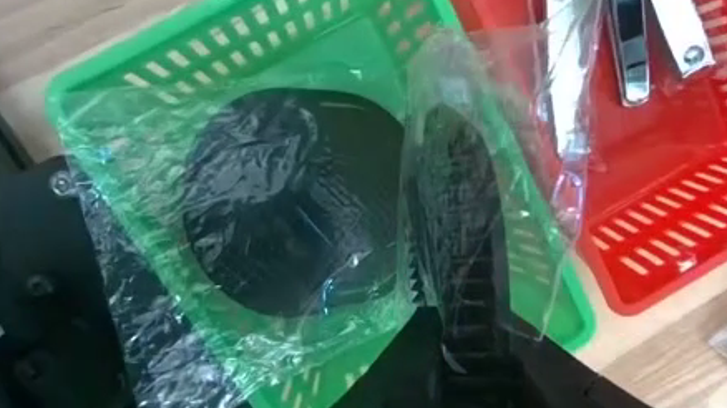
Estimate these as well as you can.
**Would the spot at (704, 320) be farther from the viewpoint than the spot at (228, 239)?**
yep

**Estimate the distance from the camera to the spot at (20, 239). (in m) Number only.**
0.185

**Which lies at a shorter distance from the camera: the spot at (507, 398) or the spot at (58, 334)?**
spot at (507, 398)

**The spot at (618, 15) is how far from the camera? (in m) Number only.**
0.206

